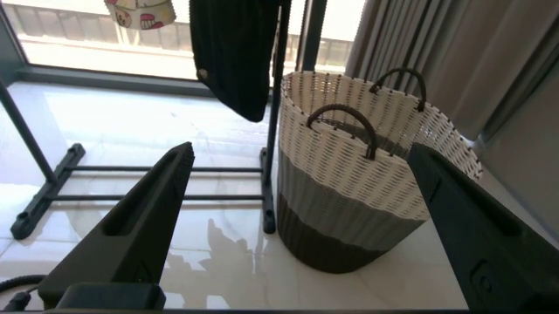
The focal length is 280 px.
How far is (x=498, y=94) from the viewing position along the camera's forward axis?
130.0cm

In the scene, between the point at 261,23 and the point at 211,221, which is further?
the point at 211,221

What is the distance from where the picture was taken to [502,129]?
1.347 m

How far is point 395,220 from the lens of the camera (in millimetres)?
610

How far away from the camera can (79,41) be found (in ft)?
4.736

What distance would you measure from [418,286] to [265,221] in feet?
1.581

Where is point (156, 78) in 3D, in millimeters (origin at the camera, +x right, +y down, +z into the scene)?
(-656, -427, 1526)

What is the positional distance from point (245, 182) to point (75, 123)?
32.83 inches

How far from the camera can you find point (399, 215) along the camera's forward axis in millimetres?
600

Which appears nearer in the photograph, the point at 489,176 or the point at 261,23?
the point at 261,23

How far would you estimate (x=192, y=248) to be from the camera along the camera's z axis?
2.705 ft

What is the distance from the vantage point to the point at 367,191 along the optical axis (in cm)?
58.1

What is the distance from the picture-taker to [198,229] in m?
0.881

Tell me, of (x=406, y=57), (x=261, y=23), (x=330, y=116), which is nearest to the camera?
(x=261, y=23)

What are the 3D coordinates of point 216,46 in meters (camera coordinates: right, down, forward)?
(-0.147, -0.266, 0.675)

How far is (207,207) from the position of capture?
3.107 ft

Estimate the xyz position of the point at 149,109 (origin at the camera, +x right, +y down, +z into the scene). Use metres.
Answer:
(-0.636, -0.239, 1.400)

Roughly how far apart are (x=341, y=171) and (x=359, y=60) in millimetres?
801

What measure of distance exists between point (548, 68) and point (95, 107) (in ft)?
6.768

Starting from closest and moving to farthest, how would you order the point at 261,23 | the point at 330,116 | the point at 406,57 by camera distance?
1. the point at 261,23
2. the point at 330,116
3. the point at 406,57

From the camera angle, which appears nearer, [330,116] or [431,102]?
[330,116]

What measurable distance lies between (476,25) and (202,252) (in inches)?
54.93

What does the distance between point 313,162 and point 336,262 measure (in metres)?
0.288
